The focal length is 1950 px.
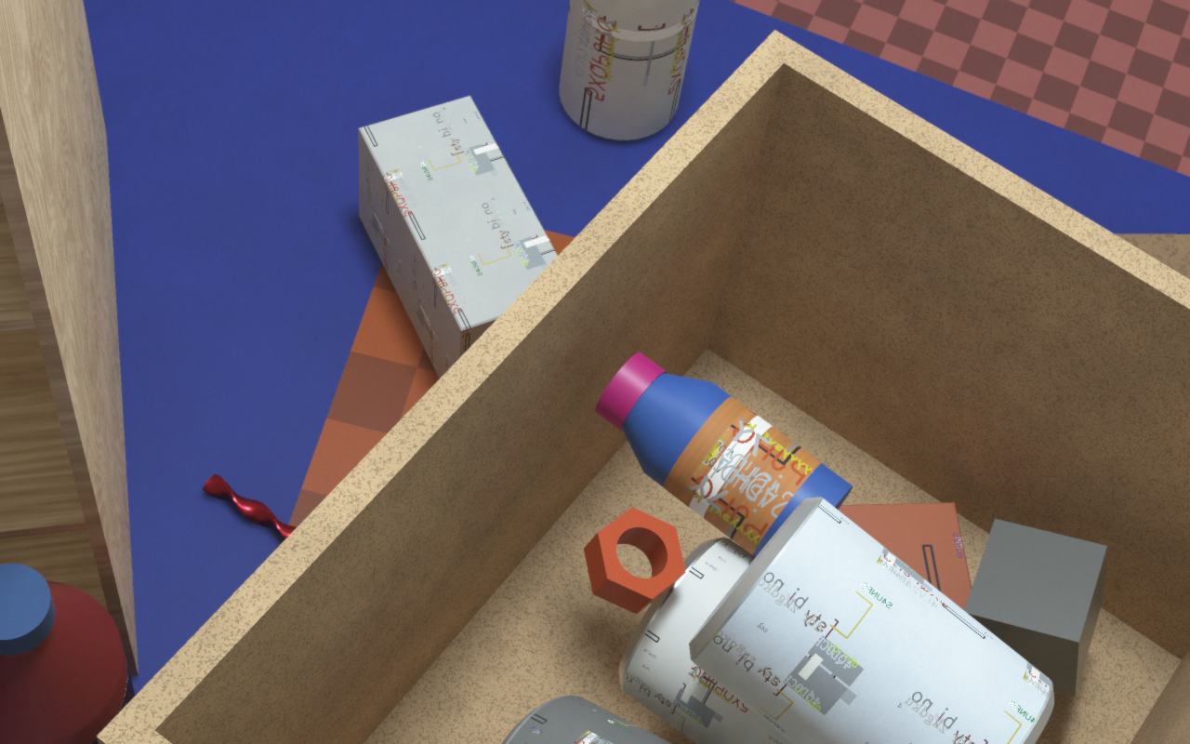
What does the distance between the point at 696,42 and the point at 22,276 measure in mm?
572

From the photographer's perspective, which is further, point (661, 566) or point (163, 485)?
point (163, 485)

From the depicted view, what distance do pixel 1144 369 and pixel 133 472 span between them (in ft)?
1.521

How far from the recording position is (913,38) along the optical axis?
202.6 cm

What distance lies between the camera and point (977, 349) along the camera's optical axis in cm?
85.8

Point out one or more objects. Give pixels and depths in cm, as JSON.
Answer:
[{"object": "box", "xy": [448, 223], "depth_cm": 93.0}, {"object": "block", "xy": [1040, 597], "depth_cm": 83.7}]

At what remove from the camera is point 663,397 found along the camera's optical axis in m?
0.761

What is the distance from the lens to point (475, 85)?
1.073 metres

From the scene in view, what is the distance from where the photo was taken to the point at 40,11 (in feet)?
2.299

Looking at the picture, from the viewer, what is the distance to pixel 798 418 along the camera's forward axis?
974 mm

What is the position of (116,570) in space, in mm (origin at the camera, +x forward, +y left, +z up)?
(803, 197, -82)

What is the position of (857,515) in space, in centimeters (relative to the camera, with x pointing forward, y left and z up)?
(91.3, -12.3, -6.7)

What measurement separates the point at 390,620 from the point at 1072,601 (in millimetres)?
290

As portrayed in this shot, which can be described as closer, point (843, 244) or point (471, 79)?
point (843, 244)

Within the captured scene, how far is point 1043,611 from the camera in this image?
83.3 cm

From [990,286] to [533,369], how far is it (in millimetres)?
206

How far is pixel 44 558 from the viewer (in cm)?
89.0

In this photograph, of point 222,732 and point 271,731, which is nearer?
point 222,732
